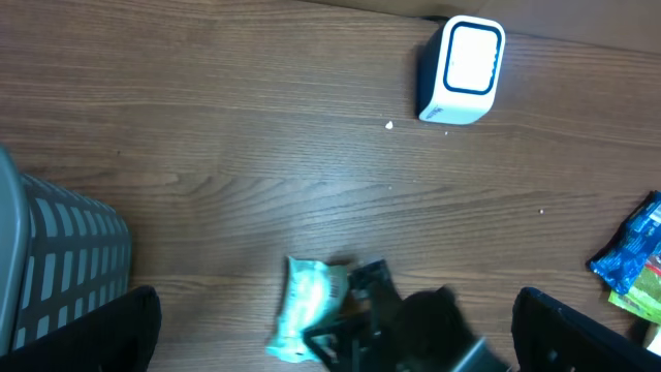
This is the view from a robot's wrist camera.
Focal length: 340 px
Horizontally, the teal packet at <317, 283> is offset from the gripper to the left.
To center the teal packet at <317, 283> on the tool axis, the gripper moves 1 inch left and 8 inches down.
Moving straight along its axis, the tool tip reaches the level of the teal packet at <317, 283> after 10 inches.
